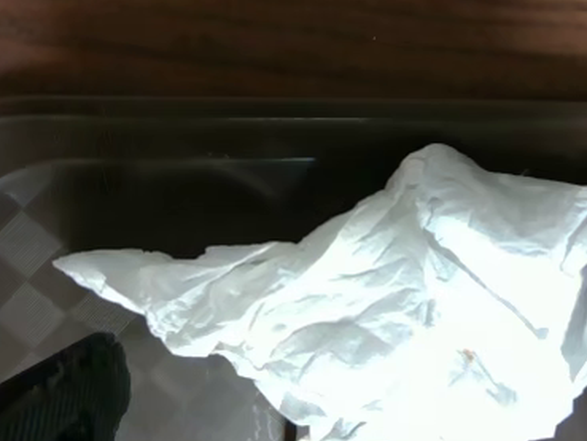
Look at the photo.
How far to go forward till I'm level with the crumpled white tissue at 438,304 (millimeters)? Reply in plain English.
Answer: The remaining forward travel before the fingers are even with the crumpled white tissue at 438,304 is 28 millimeters.
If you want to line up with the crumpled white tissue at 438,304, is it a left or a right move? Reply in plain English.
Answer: Horizontally, the crumpled white tissue at 438,304 is offset from the gripper to the right.
